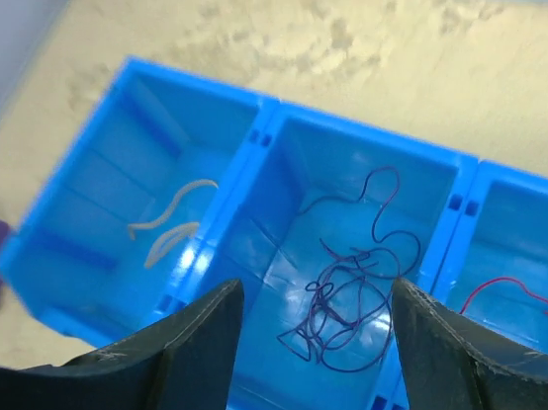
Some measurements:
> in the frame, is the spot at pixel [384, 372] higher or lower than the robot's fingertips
lower
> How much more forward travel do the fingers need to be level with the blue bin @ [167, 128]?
25.4 centimetres
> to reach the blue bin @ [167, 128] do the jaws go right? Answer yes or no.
no
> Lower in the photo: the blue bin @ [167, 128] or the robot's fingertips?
the robot's fingertips
